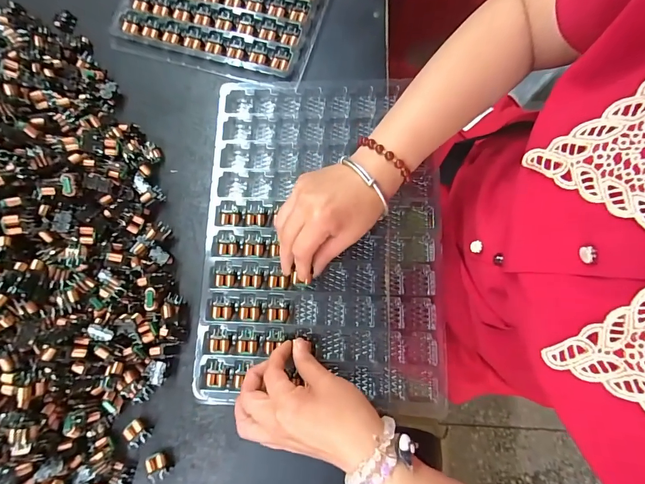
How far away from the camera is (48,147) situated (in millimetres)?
357

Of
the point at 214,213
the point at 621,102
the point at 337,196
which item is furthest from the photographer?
the point at 214,213

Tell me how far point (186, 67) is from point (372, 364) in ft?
1.315

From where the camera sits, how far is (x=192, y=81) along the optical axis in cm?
42.3

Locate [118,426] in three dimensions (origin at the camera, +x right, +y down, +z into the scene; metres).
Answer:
(-0.204, 0.184, 0.355)

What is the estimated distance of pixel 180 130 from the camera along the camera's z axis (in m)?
0.416

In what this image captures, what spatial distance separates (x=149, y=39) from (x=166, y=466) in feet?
1.526

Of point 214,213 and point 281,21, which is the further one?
point 281,21

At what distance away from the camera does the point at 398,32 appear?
1.063 meters

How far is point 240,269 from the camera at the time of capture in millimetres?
364

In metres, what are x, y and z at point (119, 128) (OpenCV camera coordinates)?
(-0.228, -0.128, 0.399)

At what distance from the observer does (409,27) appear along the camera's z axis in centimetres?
104.9

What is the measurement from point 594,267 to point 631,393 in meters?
0.071

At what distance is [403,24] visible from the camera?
1.042 metres

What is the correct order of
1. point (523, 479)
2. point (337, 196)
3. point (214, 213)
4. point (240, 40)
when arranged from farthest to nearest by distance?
point (523, 479) → point (240, 40) → point (214, 213) → point (337, 196)

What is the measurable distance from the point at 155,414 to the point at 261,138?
1.016ft

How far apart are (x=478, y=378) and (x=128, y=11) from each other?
2.041 feet

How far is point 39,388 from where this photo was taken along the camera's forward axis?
1.019 feet

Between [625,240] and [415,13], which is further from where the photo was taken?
[415,13]

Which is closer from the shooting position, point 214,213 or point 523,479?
point 214,213

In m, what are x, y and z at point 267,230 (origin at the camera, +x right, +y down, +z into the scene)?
(-0.057, -0.012, 0.367)

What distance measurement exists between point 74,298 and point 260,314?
0.555 ft

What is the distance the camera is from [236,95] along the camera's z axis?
0.410 meters
